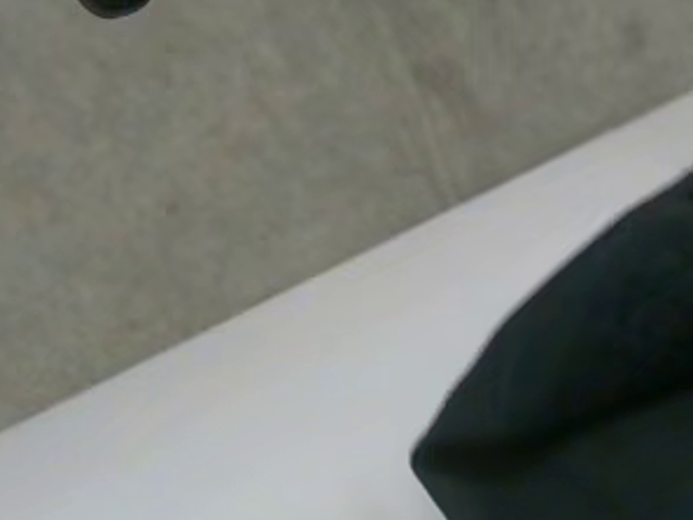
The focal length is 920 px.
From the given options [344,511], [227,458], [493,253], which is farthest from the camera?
[493,253]

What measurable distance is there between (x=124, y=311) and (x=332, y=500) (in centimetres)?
35.8

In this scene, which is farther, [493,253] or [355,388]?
[493,253]

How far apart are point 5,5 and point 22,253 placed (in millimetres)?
182

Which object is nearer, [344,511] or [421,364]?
[344,511]

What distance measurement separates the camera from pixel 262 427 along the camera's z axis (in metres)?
0.547

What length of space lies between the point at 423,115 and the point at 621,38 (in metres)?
0.197

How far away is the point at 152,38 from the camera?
707 mm

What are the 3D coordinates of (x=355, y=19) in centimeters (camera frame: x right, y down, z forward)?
(0.8, -19.4, 73.5)

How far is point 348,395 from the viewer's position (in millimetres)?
538

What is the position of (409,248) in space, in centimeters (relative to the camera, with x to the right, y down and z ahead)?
(5.2, -1.0, 74.0)

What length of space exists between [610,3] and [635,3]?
2.5 centimetres

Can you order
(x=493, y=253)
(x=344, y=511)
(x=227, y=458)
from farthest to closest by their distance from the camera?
(x=493, y=253) > (x=227, y=458) > (x=344, y=511)

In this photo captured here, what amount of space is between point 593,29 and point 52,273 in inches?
19.30

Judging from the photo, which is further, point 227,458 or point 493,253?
point 493,253

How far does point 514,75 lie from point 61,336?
1.389 ft

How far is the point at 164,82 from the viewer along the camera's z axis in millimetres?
717

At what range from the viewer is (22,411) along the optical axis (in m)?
0.749

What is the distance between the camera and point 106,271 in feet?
2.427

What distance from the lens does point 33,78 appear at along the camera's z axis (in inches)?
27.45

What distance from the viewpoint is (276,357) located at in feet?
2.102

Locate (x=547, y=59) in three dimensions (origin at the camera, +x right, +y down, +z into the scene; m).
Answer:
(0.175, -0.175, 0.776)

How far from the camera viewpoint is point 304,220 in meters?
0.764
